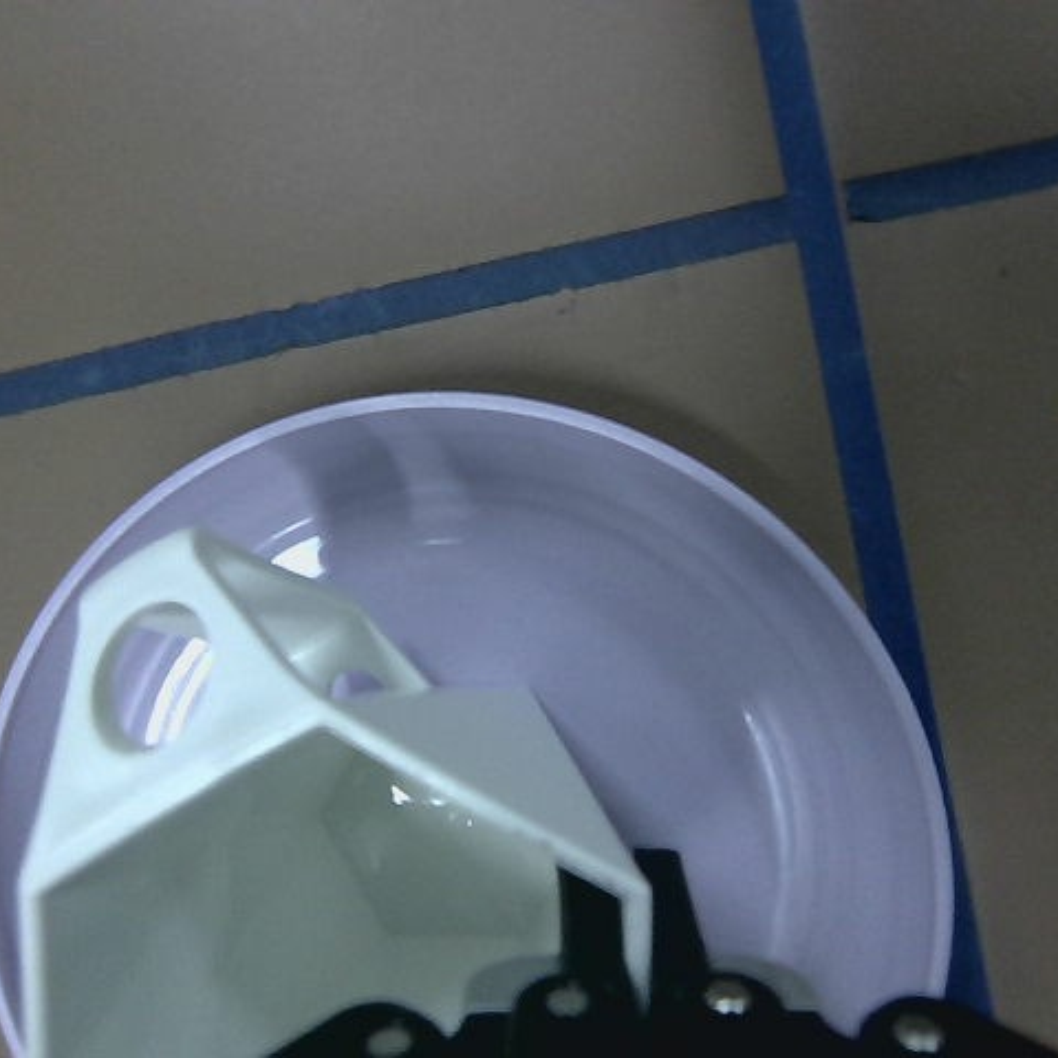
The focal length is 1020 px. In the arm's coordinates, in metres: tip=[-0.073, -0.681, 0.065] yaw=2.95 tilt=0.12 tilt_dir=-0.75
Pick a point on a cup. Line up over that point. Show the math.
Cup: at (285, 860)
Spot straight below the gripper: (638, 784)
Gap right in the image ≈ -0.064 m
Gap up in the image ≈ -0.004 m
Image right, in the arm's axes = (cos(yaw), sin(yaw)) = (cos(2.95), sin(2.95)) = (-0.982, 0.190)
Image up, in the arm's axes = (-sin(yaw), cos(yaw)) = (-0.190, -0.982)
Move = gap right × image right + gap up × image up = -0.064 × (-0.982, 0.190) + (-0.004) × (-0.190, -0.982) = (0.064, -0.008) m
Goal = tip + move = (-0.073, -0.681) + (0.064, -0.008) = (-0.009, -0.689) m
Length of the move = √(0.064² + (-0.008)²) = 0.064 m
Lined up before moving (within 0.02 m)? 0.064 ≥ 0.02, so no
